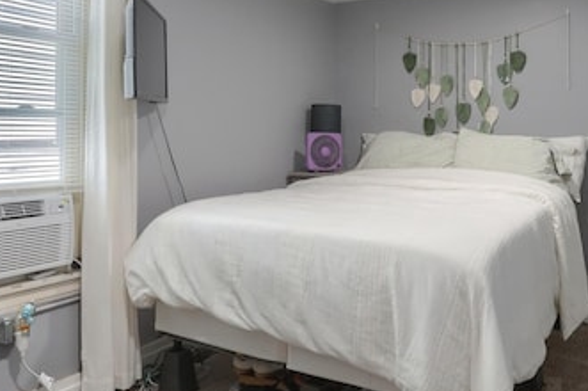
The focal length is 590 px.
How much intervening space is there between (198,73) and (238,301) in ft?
5.05

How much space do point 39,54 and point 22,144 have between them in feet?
1.34

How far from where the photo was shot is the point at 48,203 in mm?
2714

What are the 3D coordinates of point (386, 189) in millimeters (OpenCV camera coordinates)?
(528, -41, 3337)

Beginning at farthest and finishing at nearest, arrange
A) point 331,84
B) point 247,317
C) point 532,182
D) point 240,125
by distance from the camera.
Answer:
point 331,84 > point 240,125 > point 532,182 > point 247,317

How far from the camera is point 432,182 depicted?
10.9ft

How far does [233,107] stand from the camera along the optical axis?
12.2ft

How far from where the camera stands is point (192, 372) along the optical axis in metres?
2.94

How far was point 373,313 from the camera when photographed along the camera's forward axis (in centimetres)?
204

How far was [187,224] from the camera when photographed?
2611mm

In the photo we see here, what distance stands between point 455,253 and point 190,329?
4.45 feet

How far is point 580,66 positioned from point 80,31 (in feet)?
9.73

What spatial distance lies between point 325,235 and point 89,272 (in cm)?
121

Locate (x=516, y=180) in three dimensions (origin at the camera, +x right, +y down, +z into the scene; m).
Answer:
(1.24, -0.09, 3.22)

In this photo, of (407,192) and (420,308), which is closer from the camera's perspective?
(420,308)

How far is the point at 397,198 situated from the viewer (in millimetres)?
3009

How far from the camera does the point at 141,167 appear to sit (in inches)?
124

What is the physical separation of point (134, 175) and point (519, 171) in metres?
2.18

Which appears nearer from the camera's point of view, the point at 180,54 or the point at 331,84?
the point at 180,54

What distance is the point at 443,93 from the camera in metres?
4.14

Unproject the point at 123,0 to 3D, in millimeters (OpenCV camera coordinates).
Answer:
(-805, -928, 2798)

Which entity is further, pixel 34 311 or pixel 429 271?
pixel 34 311

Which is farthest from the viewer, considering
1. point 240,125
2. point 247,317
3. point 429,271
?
point 240,125
